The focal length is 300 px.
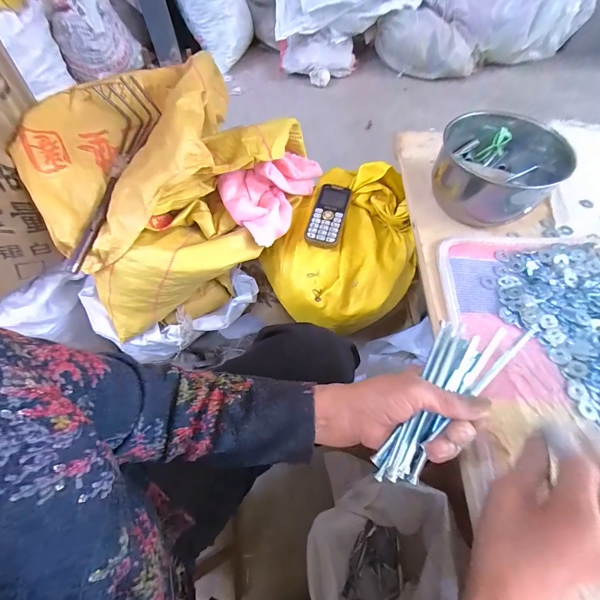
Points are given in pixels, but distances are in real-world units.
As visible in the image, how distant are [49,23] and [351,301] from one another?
1767 millimetres

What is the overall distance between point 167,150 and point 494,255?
0.474 meters

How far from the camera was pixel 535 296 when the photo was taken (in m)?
0.378

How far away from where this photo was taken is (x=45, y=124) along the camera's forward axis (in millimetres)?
470

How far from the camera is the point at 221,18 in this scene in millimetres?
1606

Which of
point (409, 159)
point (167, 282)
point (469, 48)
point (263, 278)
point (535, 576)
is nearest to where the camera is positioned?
point (535, 576)

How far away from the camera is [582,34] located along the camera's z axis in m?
1.826

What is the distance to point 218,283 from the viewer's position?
0.596m

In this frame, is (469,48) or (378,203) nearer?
(378,203)

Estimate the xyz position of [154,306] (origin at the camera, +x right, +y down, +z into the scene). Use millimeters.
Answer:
(-251, 11, 522)

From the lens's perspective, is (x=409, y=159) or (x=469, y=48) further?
(x=469, y=48)

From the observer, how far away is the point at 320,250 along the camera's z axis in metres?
0.515

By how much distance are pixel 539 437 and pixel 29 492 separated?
1.225 feet

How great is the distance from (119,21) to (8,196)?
4.574 ft

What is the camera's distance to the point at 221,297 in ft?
2.002

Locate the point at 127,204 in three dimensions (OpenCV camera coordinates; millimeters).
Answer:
(-247, -137, 432)

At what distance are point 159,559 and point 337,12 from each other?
7.671ft

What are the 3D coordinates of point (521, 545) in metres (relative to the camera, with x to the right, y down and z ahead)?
(0.154, 0.171, 0.210)

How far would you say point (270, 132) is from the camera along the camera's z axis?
19.17 inches

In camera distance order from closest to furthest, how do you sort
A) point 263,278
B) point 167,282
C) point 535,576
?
point 535,576
point 167,282
point 263,278

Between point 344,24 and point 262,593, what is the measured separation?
249.4 cm

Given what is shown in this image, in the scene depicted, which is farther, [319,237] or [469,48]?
[469,48]

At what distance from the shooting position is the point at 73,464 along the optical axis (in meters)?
0.190
